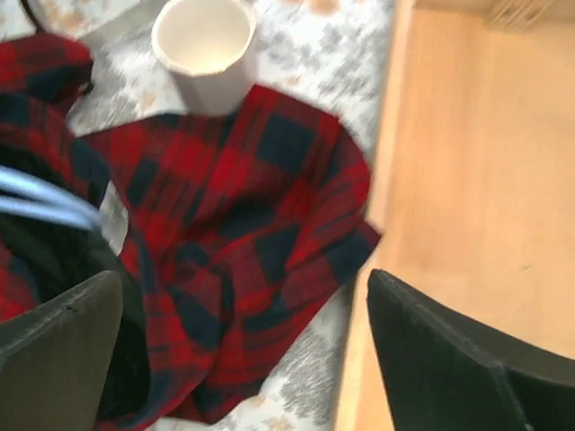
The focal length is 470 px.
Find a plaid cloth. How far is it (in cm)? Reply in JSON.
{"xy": [249, 230], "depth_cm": 41.2}
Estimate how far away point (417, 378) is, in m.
0.10
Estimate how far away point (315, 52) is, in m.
0.49
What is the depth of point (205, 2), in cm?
38.7
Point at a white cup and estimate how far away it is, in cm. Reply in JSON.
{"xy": [204, 30], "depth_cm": 38.3}
